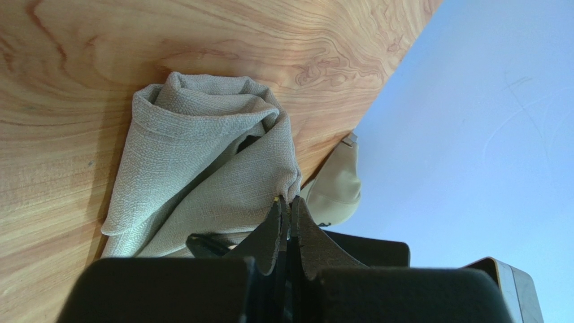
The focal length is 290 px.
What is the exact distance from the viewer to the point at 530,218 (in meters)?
0.59

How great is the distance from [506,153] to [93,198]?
0.69 meters

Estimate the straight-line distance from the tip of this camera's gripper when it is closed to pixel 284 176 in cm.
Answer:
1.5

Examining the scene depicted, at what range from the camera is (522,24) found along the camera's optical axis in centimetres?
51.1

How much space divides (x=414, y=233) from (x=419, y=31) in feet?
1.43

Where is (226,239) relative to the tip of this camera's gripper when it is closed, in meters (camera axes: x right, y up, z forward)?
(-0.035, -0.022, 0.010)

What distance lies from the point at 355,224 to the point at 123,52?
689 mm

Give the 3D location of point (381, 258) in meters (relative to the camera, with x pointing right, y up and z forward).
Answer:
(0.055, -0.056, 0.175)

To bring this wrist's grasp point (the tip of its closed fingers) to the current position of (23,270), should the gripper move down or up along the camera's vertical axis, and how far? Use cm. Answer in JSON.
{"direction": "down", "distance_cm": 2.6}

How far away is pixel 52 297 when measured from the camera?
151 mm

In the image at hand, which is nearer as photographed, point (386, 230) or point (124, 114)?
point (124, 114)

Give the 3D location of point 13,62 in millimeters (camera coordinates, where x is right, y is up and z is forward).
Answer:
(-72, 26, 75)

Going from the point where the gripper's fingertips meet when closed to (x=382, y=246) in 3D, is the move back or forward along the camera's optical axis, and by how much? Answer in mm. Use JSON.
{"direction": "forward", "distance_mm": 30}

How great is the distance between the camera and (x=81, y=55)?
8.7 centimetres

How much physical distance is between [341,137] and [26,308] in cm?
49.6

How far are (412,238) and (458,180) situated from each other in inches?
6.84

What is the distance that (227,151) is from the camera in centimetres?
16.1

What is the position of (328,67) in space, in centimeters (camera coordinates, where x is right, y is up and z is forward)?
(3.4, 8.9, 26.6)

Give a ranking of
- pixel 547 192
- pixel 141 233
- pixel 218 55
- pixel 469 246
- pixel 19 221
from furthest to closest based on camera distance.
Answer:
pixel 469 246
pixel 547 192
pixel 141 233
pixel 218 55
pixel 19 221

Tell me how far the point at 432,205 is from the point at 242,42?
0.63 meters

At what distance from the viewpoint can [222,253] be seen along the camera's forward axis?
148 millimetres

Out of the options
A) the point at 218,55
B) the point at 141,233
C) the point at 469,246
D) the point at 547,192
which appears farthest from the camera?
the point at 469,246

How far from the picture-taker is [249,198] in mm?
159

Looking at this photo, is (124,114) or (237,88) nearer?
(124,114)

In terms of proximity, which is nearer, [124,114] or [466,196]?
[124,114]

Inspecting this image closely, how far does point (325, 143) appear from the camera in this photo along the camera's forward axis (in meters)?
0.47

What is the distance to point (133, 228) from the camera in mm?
149
